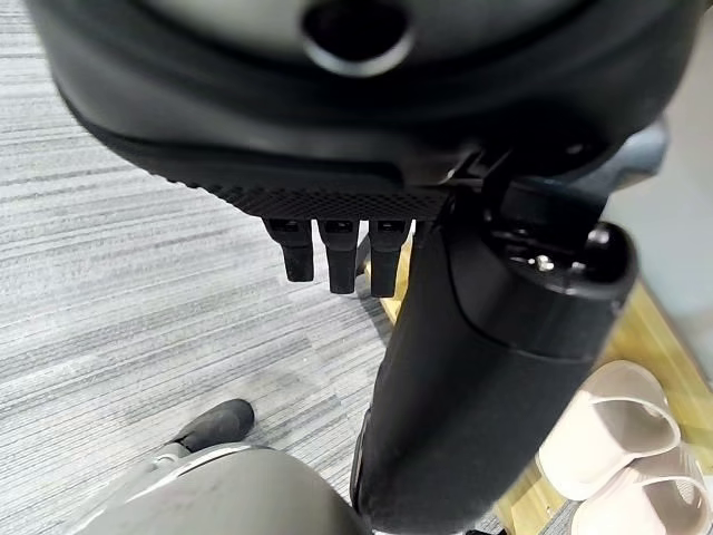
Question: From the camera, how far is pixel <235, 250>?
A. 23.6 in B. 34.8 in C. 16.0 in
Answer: A.

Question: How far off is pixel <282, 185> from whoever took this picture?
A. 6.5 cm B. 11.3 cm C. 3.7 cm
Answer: A.

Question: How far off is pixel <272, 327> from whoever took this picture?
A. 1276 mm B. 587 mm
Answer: B.

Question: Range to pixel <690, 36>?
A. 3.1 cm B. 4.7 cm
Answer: B.

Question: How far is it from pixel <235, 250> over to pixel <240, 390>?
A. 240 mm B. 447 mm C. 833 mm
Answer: A.

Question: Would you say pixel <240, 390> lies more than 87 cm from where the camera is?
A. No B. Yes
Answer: A.

